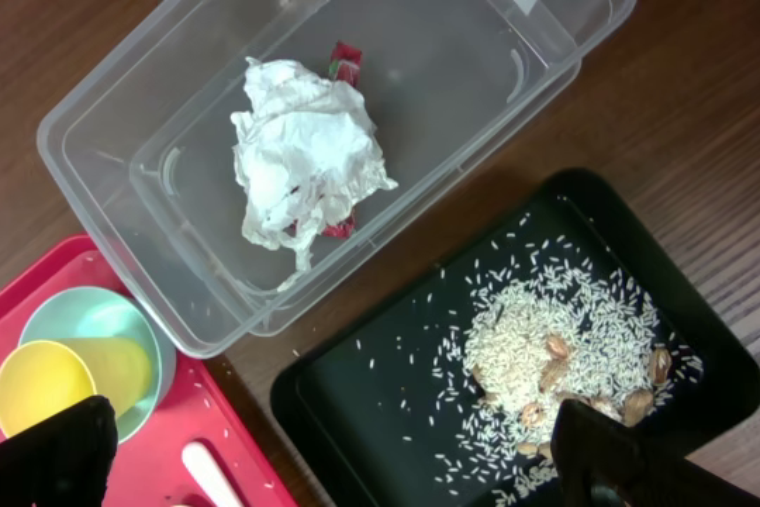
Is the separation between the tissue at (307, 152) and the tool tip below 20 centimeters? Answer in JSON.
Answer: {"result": false}
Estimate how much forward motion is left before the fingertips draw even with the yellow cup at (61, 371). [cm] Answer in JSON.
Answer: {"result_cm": 18.4}
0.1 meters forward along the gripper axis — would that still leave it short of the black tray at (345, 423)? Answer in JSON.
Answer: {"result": true}
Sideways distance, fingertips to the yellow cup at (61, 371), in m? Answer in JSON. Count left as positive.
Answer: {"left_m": 0.195}
